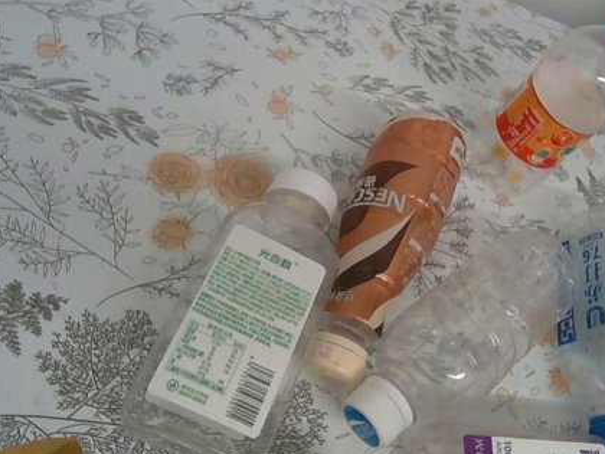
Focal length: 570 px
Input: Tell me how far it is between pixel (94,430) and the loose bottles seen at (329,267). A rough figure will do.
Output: 0.14 metres
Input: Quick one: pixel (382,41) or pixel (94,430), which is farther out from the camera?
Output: Pixel (382,41)
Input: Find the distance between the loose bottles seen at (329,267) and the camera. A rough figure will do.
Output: 0.30 metres
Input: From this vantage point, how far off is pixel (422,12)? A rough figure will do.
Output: 0.48 metres
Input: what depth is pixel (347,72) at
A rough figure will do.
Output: 0.42 metres
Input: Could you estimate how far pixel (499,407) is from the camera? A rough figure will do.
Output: 0.34 metres
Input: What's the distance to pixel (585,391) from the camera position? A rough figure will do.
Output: 0.34 metres
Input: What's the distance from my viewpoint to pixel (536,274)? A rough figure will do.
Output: 0.31 metres
